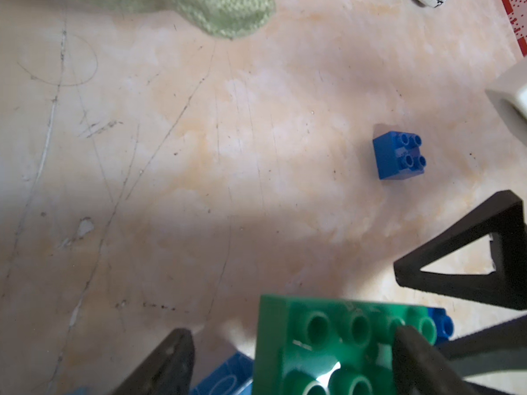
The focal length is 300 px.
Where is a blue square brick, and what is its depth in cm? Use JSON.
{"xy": [401, 162], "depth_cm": 21.9}
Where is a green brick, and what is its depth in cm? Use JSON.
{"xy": [322, 363], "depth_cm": 8.4}
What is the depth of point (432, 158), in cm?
27.7
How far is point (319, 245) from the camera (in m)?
0.19
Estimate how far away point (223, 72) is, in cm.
18.1
